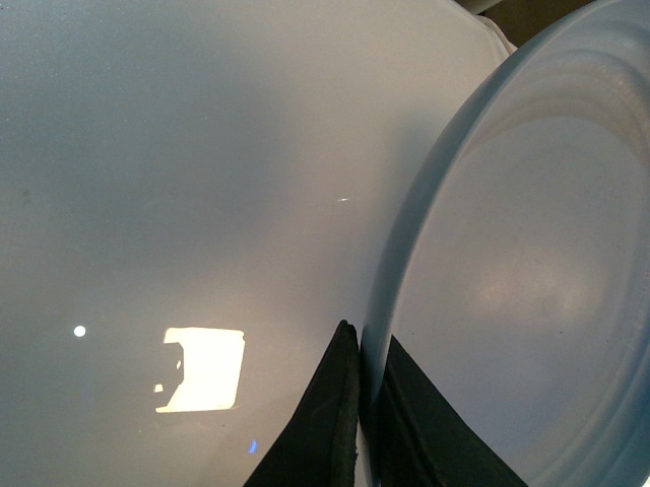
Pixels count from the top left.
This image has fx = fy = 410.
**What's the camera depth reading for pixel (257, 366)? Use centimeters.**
35

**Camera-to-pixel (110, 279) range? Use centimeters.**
29

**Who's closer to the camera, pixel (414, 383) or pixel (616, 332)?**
pixel (414, 383)

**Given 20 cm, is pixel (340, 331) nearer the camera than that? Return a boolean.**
true

